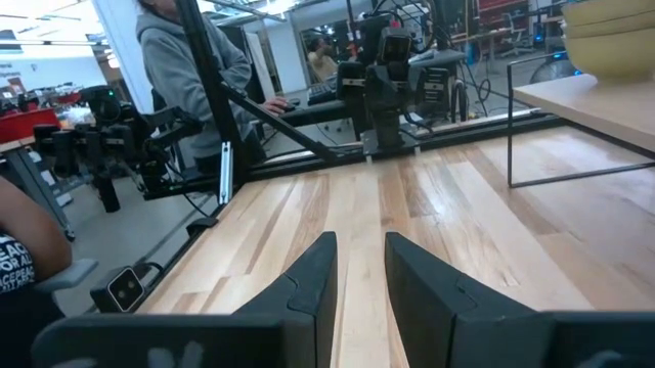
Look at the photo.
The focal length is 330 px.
Operator: Tell me which way, left or right, the TCP should go for the bowl at (615,56). Reply in plain English.
Robot: Right, judging by the image.
Operator: In the direction the fingers point, how far is the bowl at (615,56) ahead of the jaws (inches)? Reply in plain English.
Robot: The bowl at (615,56) is 10.0 inches ahead.
